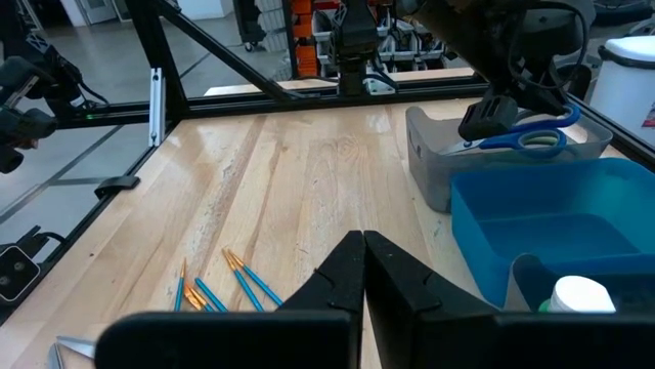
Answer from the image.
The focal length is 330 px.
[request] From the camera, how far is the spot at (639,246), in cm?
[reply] The camera is 31.9 centimeters from the spot at (639,246).
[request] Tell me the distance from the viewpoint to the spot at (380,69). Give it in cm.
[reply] It's roughly 67.2 centimeters from the lens.
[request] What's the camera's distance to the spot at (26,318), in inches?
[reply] Somewhere near 12.6 inches.
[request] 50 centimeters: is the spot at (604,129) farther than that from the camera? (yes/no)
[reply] No.
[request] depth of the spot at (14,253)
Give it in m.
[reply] 0.333 meters.
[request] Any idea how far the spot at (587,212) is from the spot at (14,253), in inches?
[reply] Roughly 23.9 inches in a straight line.
